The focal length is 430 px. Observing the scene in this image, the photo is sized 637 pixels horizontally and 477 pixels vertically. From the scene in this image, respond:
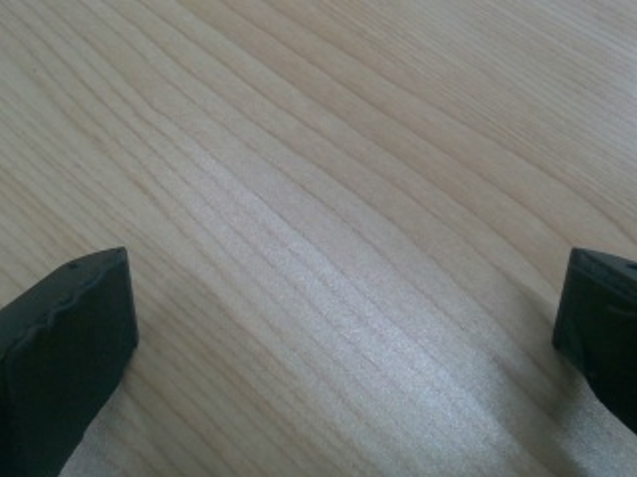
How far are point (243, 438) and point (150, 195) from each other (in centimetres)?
6.4

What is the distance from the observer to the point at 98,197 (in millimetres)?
111

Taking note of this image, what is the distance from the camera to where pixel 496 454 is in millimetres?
87

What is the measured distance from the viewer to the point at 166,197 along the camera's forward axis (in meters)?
0.111

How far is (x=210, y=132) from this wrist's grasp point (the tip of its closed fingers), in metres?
0.052

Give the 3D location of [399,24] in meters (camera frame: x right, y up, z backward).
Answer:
(0.026, 0.070, -0.142)

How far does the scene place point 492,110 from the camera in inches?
4.99

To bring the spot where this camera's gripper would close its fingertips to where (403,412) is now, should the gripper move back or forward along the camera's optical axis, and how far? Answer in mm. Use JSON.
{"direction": "back", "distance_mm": 22}

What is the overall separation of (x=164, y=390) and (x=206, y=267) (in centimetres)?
2.9

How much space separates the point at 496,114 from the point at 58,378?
4.87 inches

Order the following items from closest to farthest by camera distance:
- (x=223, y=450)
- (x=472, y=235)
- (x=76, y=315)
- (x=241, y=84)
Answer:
(x=76, y=315) < (x=223, y=450) < (x=472, y=235) < (x=241, y=84)

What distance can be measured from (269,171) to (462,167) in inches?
2.05

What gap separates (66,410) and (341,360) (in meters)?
0.053

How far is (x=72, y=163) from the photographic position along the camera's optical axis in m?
0.115

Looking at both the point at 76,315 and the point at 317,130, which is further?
the point at 317,130

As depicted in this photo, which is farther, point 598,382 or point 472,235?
point 472,235

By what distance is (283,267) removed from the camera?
0.104 metres

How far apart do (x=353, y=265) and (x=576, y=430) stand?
0.057 metres

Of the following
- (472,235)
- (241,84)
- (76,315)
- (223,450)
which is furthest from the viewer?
(241,84)

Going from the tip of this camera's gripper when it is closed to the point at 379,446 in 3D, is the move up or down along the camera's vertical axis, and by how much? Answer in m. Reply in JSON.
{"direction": "down", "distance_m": 0.035}

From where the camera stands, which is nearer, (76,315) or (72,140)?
(76,315)

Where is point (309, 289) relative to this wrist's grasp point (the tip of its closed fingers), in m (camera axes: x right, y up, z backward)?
(-0.008, -0.006, 0.011)

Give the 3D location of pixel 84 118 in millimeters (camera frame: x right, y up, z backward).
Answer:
(-67, 35, -122)

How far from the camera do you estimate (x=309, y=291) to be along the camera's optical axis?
0.101 metres

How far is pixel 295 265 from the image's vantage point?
10.4cm

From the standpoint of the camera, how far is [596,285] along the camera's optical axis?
7.4 cm

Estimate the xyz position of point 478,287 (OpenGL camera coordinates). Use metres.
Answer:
(0.038, -0.011, -0.103)
